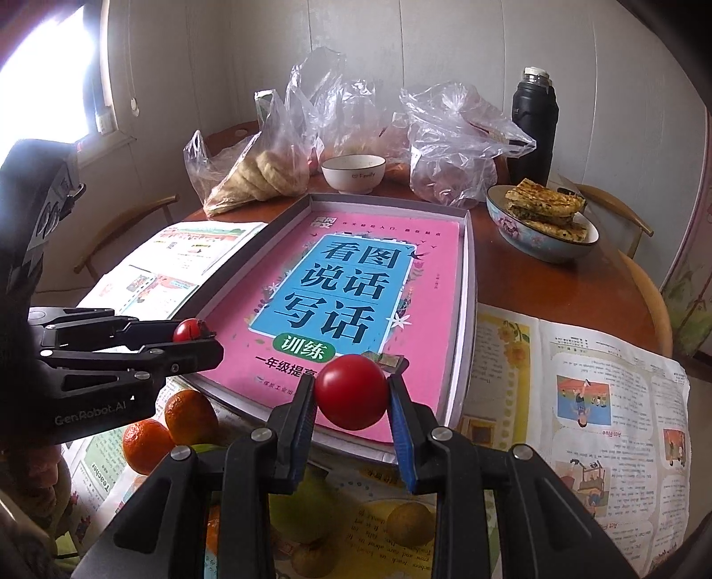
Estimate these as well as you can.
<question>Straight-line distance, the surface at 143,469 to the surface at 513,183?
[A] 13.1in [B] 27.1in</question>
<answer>[B]</answer>
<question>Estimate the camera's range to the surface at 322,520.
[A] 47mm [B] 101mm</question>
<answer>[B]</answer>
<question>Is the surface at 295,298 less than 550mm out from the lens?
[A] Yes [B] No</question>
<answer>[A]</answer>
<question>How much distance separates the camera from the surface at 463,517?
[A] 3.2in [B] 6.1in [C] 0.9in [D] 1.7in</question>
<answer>[D]</answer>
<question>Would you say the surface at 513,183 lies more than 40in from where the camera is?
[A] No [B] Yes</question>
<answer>[A]</answer>
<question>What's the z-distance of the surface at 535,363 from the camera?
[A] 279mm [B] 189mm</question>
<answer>[B]</answer>
